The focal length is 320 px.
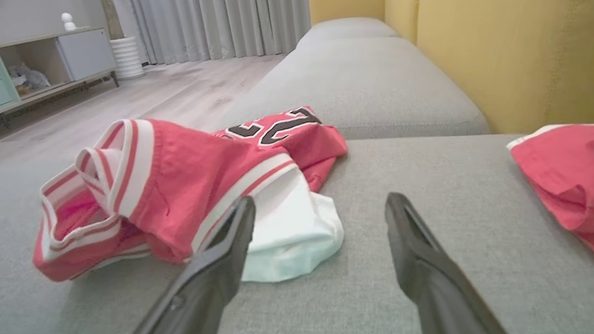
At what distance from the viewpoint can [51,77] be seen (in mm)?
2462

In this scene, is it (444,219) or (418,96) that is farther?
(418,96)

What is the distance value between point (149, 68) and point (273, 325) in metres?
4.007

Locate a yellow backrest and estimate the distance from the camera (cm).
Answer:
(552, 16), 47.6 cm

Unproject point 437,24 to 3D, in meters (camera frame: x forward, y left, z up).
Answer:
(1.118, -0.491, 0.498)

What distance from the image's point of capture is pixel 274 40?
141.99 inches

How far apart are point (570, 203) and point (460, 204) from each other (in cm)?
7.7

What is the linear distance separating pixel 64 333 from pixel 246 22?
3.764m

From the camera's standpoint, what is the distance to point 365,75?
78.5 centimetres

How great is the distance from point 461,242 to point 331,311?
0.368 ft

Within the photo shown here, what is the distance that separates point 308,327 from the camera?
18.8cm

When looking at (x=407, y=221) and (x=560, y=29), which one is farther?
(x=560, y=29)

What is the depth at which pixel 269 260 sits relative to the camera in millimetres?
220

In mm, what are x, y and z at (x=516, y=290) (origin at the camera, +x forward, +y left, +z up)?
(191, -139, -78)

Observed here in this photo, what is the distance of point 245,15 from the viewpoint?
353.7 cm

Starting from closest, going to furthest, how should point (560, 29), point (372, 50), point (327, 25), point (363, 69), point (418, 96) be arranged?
point (560, 29) < point (418, 96) < point (363, 69) < point (372, 50) < point (327, 25)

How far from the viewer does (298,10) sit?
135.95 inches

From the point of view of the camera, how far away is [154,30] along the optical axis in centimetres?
371.8
